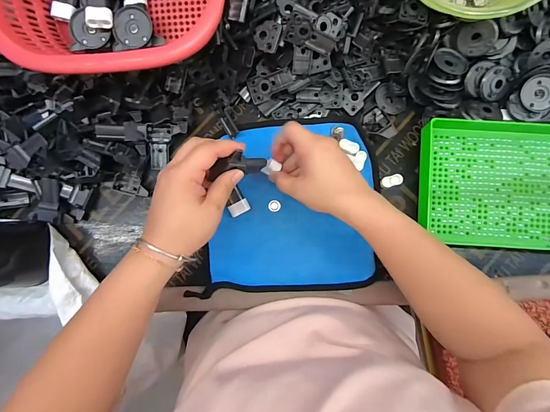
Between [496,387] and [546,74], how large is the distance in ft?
1.155

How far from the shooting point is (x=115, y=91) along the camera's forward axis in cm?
40.6

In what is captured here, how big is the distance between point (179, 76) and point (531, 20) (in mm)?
419

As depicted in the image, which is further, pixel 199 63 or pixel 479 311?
pixel 199 63

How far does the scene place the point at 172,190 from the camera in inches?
11.22

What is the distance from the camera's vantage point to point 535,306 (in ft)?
2.163

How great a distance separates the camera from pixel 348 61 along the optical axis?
1.356ft

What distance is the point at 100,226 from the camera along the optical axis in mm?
427

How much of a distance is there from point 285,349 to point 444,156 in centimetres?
30.1

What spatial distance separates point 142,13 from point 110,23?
35 millimetres

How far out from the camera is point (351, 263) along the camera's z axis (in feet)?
1.325

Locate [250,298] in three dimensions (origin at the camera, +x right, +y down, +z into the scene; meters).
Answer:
(-0.031, 0.119, 0.417)

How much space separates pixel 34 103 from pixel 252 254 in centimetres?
31.4

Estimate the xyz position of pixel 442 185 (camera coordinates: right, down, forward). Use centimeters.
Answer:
(20.9, -2.6, 40.8)

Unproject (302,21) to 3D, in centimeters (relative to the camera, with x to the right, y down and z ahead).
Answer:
(3.0, -20.7, 36.8)

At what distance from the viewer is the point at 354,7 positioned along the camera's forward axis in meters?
0.405

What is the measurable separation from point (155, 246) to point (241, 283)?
156 millimetres

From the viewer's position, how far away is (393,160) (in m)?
0.426

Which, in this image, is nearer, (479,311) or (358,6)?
(479,311)

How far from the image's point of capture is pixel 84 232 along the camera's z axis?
42.8 cm
